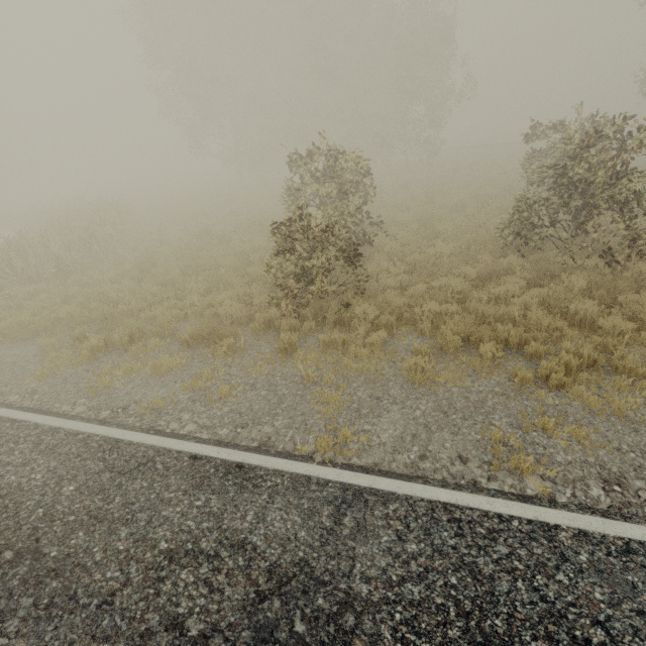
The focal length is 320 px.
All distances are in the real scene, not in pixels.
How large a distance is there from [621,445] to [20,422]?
8.85m

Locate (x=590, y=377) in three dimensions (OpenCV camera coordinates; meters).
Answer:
(4.20, 0.85, 5.06)

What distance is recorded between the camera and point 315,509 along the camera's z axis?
3.55m

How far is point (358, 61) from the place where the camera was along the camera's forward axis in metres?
27.1

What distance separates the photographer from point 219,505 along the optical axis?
3.70m

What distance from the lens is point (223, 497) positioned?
12.4 ft

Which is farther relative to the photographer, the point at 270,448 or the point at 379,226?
the point at 379,226

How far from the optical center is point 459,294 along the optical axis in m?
7.96

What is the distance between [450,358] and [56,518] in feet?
19.8

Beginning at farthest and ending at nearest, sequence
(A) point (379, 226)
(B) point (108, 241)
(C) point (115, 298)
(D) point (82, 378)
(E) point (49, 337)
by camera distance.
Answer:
(B) point (108, 241) → (A) point (379, 226) → (C) point (115, 298) → (E) point (49, 337) → (D) point (82, 378)

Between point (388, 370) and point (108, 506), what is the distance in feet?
14.3

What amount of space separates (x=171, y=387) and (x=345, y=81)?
103 ft

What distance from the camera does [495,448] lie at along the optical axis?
4008 mm

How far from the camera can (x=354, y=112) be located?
28.9 metres

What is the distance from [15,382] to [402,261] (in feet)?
33.7

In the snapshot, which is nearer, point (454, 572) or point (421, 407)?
point (454, 572)

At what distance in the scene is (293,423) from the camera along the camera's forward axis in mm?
4918

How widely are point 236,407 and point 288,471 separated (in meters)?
1.74

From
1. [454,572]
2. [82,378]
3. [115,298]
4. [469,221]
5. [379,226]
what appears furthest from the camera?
[469,221]

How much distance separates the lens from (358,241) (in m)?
11.4

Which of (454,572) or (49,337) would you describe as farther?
(49,337)

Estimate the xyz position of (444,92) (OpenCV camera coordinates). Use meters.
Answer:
(9.98, -18.92, 26.50)

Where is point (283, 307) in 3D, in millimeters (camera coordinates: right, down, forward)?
(-862, -338, 6980)
